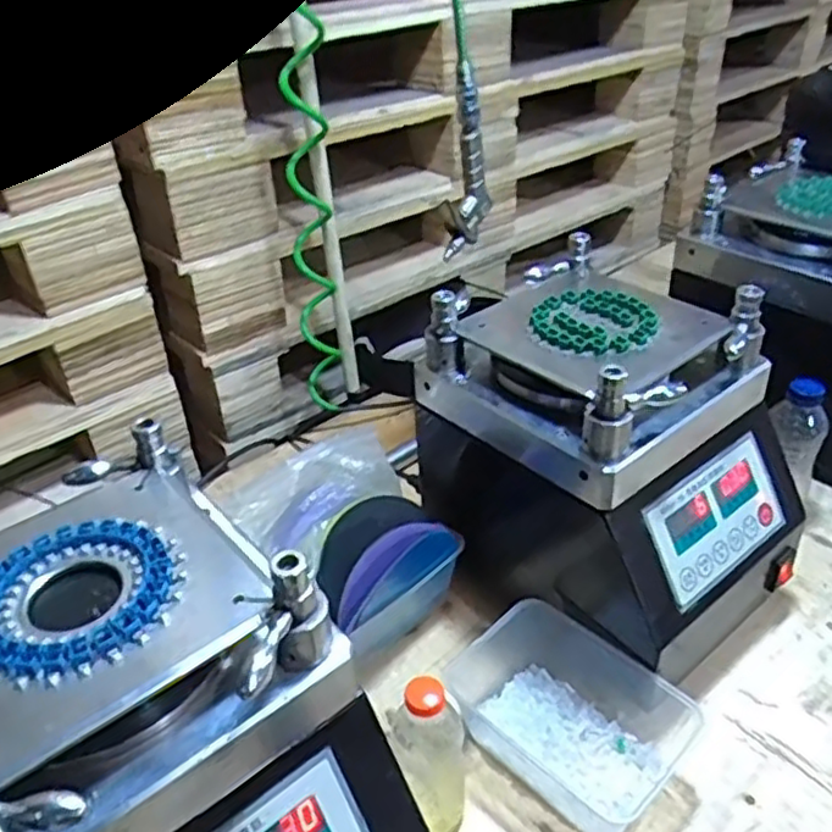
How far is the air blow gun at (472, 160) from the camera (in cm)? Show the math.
Opposite edges: (466, 60), (463, 249)
True span ≈ 18.5 cm
Apparent span = √((466 − 463)² + (249 − 60)²) = 189 px
Focal length ≈ 770 px
Depth = focal length × true span ÷ apparent span = 770 × 18.5 ÷ 189 = 75.4 cm
